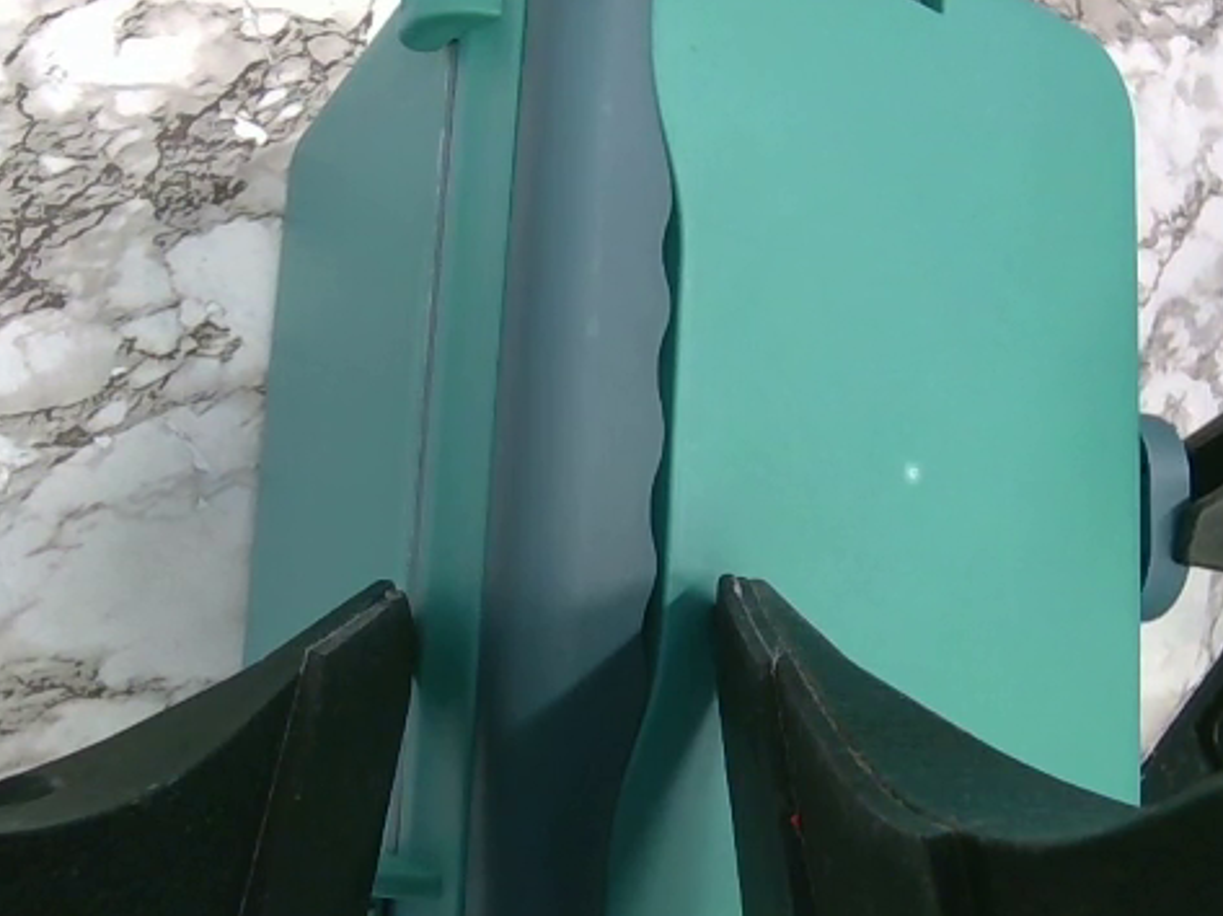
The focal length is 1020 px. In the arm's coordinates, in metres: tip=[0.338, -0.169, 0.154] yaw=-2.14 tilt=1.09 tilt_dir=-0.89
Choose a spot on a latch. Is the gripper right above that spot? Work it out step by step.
Latch: at (440, 11)
Going straight down, the gripper lands at: (560, 602)
Error right in the image ≈ -0.018 m
Error up in the image ≈ 0.088 m
Image right, in the arm's axes = (cos(yaw), sin(yaw)) = (cos(-2.14), sin(-2.14)) = (-0.539, -0.842)
Image up, in the arm's axes = (-sin(yaw), cos(yaw)) = (0.842, -0.539)
Move = error right × image right + error up × image up = -0.018 × (-0.539, -0.842) + 0.088 × (0.842, -0.539) = (0.084, -0.032) m
Goal = tip + move = (0.338, -0.169) + (0.084, -0.032) = (0.422, -0.201) m
Distance to move = √(0.084² + (-0.032)²) = 0.090 m
Lined up (within 0.02 m)? 0.090 ≥ 0.02, so no
